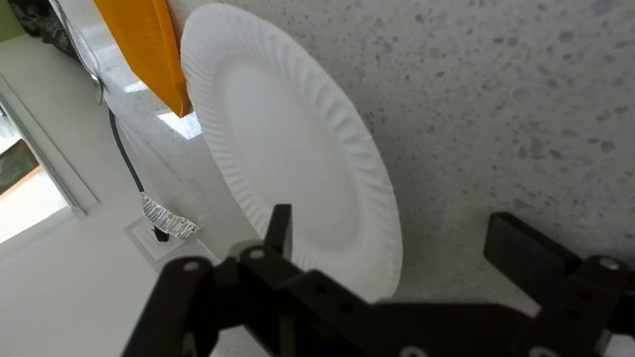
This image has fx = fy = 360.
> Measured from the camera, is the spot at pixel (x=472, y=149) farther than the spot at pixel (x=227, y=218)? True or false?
false
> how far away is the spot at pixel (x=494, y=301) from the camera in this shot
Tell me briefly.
Its depth is about 189 millimeters.
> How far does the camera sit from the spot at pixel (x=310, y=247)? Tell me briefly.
Its depth is about 307 millimeters.
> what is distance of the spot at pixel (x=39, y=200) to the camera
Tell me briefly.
993 millimeters, roughly.
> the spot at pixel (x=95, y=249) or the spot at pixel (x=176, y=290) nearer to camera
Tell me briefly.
The closer one is the spot at pixel (x=176, y=290).
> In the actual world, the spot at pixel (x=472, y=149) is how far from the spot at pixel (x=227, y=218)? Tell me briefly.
~418 millimeters
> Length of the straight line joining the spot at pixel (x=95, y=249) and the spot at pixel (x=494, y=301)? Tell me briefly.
I get 873 millimeters.
